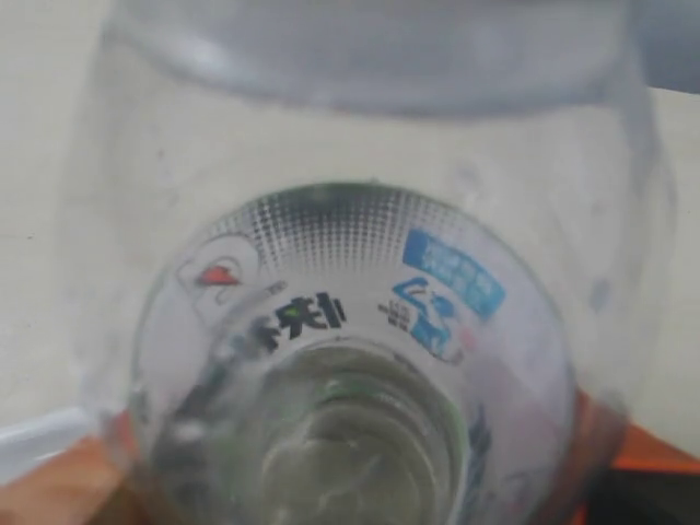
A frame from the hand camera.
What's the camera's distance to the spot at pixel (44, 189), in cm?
26.3 cm
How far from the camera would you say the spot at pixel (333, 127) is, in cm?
30.7 cm
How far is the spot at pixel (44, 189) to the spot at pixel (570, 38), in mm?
328 mm
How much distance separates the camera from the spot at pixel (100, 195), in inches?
10.4 in
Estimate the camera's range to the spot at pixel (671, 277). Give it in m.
0.258 m
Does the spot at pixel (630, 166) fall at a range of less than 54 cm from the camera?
yes
